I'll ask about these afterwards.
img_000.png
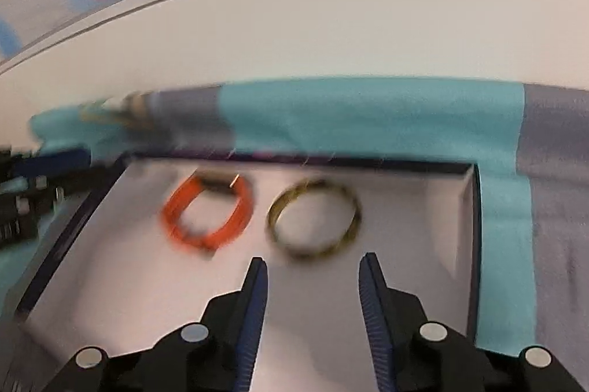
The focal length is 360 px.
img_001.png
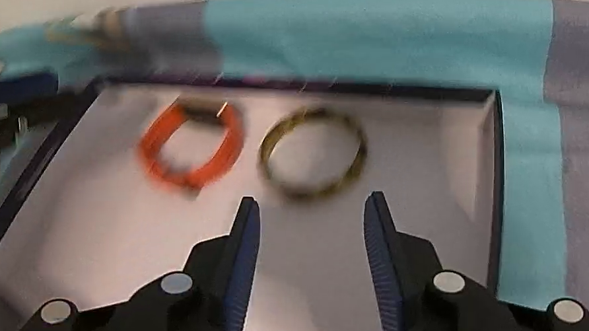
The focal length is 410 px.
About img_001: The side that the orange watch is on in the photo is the left.
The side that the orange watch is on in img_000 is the left.
